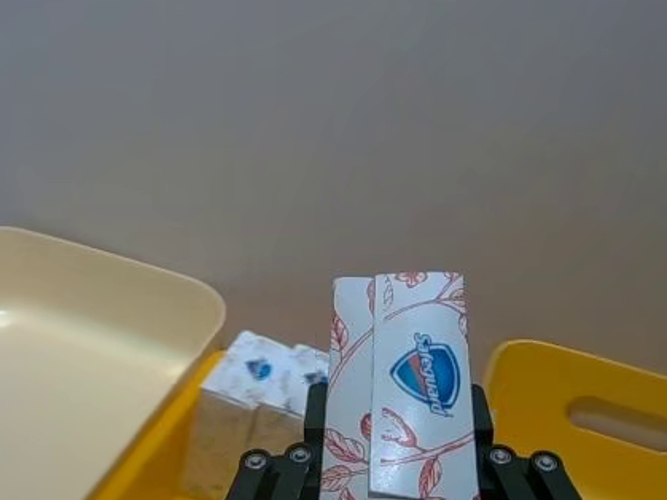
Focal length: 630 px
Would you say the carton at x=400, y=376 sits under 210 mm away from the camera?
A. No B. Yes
B. Yes
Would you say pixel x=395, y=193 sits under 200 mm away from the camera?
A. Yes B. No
B. No
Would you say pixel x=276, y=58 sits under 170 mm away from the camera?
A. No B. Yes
A. No
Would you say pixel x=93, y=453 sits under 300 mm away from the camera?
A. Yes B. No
B. No
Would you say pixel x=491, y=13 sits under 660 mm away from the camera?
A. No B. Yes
B. Yes
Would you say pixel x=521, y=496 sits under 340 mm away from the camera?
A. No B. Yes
B. Yes
